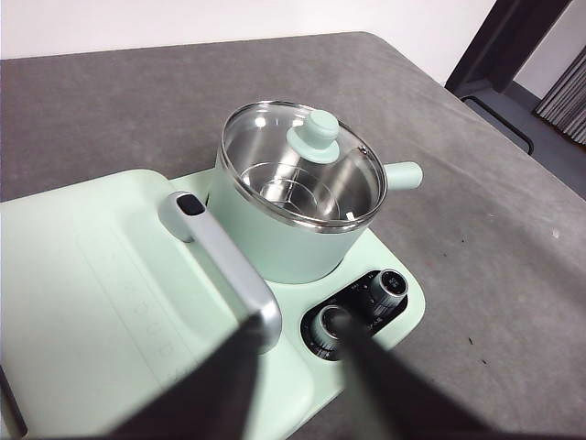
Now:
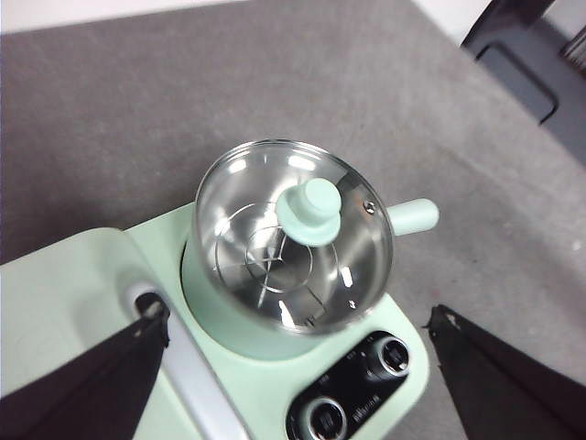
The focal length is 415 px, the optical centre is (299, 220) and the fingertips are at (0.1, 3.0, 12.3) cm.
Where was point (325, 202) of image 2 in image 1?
[327, 123]
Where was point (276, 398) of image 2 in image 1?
[291, 310]
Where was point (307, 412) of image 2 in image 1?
[318, 315]
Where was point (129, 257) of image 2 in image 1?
[165, 188]
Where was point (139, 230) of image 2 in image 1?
[171, 181]
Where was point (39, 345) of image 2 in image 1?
[95, 239]
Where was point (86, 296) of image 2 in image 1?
[133, 210]
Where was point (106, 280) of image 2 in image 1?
[148, 202]
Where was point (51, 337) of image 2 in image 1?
[105, 235]
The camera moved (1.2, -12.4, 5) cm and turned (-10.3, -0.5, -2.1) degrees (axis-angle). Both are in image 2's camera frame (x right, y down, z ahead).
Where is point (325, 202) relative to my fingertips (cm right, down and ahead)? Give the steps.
Match in image 1: (327, 123)
Lens distortion: small
Corrected for the turn = (327, 123) rotated by (10.3, 0.5, 2.1) degrees = (338, 41)
Parallax in y = 41 - 202 = -161 px
Pixels from centre = 41 - 220 = -179 px
Depth = (focal length * move down - pixels from centre * move ahead) / parallax = (415 * (-12.4) - (-179) * 5) / (-161) = (-5146 - (-895)) / (-161) = -4251 / (-161) = 26.4 cm
Right of the camera = (x - centre x) * depth / focal length = (325 - 299) * 26.4 / 415 = 1.7 cm
Down from the camera = (y - centre y) * depth / focal length = (202 - 220) * 26.4 / 415 = -1.1 cm
Offset = (right, down, depth) - fingertips = (1.7, -1.1, 26.4) - (0.1, 3.0, 12.3) = (1.6, -4.1, 14.1) cm
Between the fingers? no
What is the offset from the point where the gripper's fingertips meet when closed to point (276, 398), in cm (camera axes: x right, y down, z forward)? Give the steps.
Match in image 1: (291, 310)
Lens distortion: small
Corrected for the turn = (291, 310) rotated by (10.3, 0.5, 2.1) degrees = (293, 234)
Parallax in y = 234 - 398 = -164 px
Pixels from centre = 234 - 220 = 14 px
Depth = (focal length * move down - pixels from centre * move ahead) / parallax = (415 * (-12.4) - 14 * 5) / (-164) = (-5146 - 70) / (-164) = -5216 / (-164) = 31.8 cm
Right of the camera = (x - centre x) * depth / focal length = (276 - 299) * 31.8 / 415 = -1.8 cm
Down from the camera = (y - centre y) * depth / focal length = (398 - 220) * 31.8 / 415 = 13.6 cm
Offset = (right, down, depth) - fingertips = (-1.8, 13.6, 31.8) - (0.1, 3.0, 12.3) = (-1.9, 10.6, 19.5) cm
Between the fingers? no
